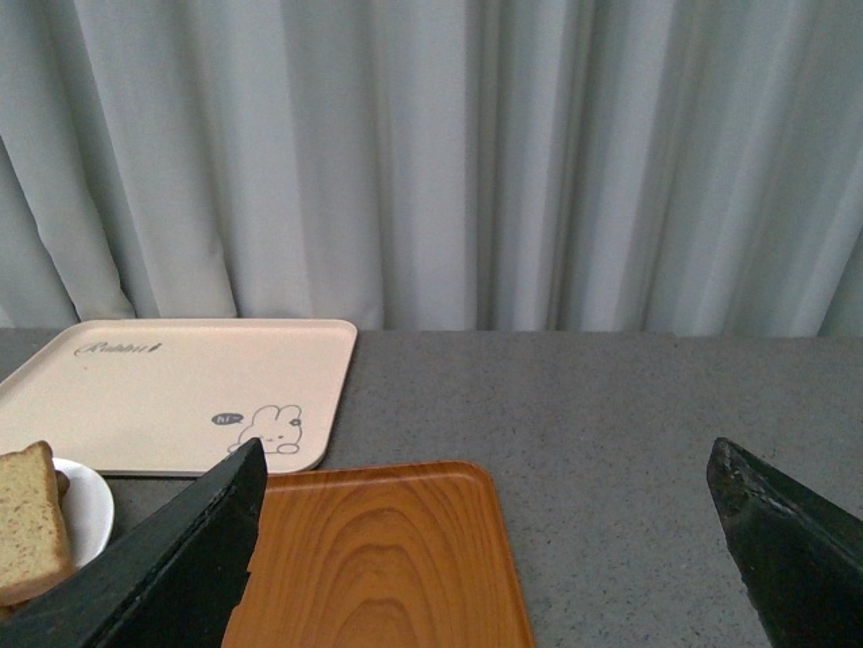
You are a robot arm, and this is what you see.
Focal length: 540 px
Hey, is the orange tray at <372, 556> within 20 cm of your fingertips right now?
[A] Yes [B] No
[B]
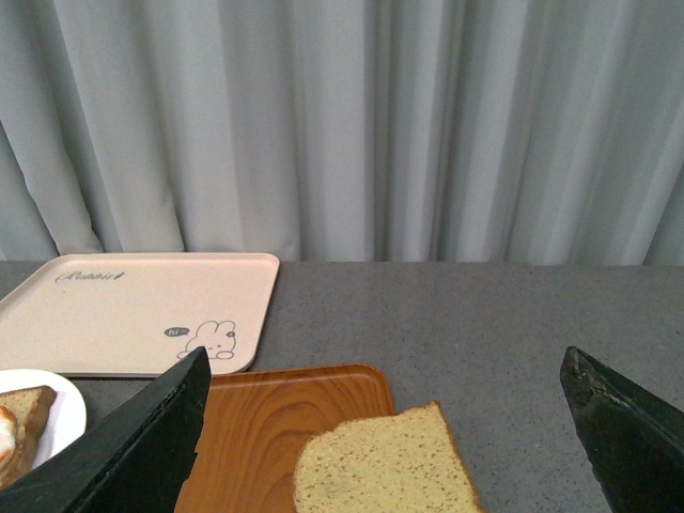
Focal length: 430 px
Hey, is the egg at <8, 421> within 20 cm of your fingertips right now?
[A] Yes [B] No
[B]
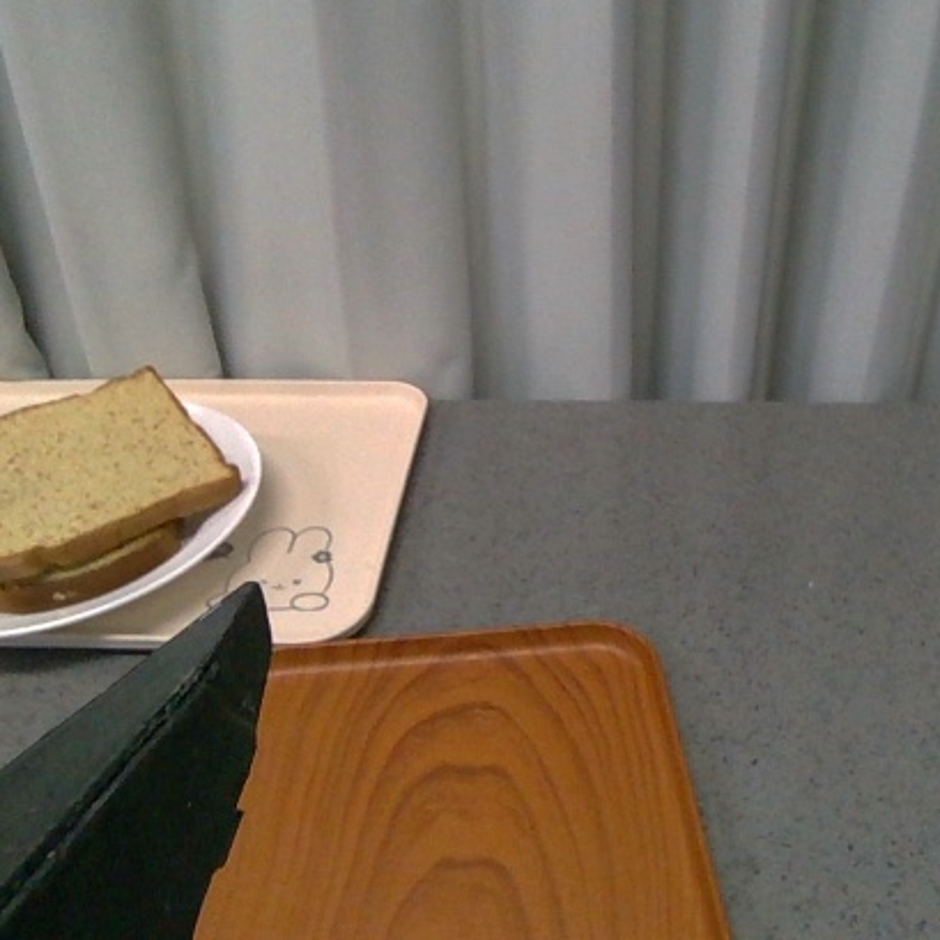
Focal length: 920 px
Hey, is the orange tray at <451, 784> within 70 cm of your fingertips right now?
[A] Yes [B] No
[A]
